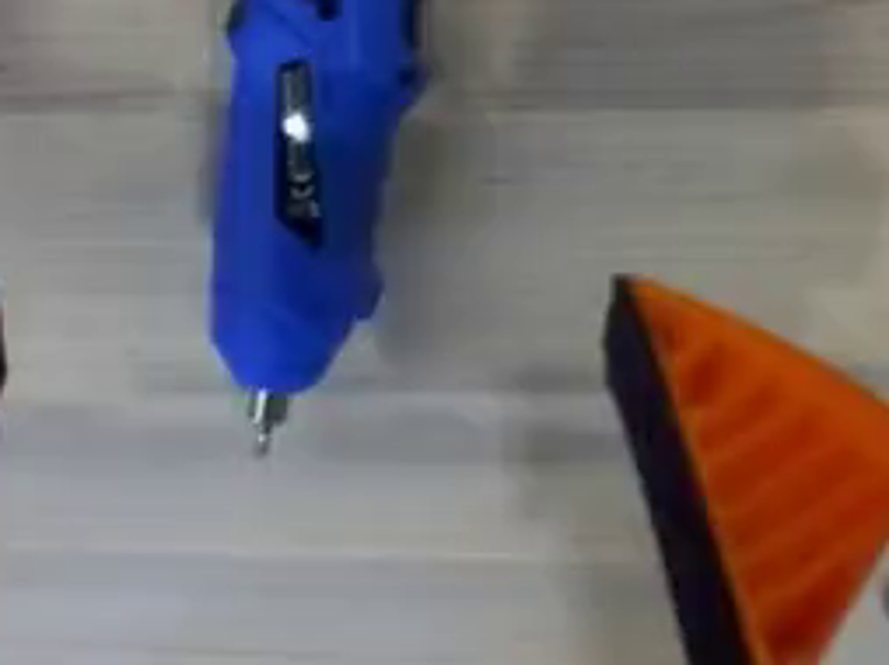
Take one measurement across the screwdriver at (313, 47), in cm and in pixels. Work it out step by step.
Actual size ~ 5.0 cm
Edge pixels: (228, 41), (413, 56)
Size in pixels = sqrt((413 - 228)**2 + (56 - 41)**2) = 186 px
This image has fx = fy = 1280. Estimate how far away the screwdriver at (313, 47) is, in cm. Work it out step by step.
Distance from the camera = focal length * actual size / size in pixels = 1280 * 5.0 / 186 = 34.4 cm
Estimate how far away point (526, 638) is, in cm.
41.9
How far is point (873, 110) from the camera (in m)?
0.370
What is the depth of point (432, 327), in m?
0.395
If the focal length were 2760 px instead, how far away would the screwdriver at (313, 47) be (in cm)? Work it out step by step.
Distance from the camera = focal length * actual size / size in pixels = 2760 * 5.0 / 186 = 74.2 cm
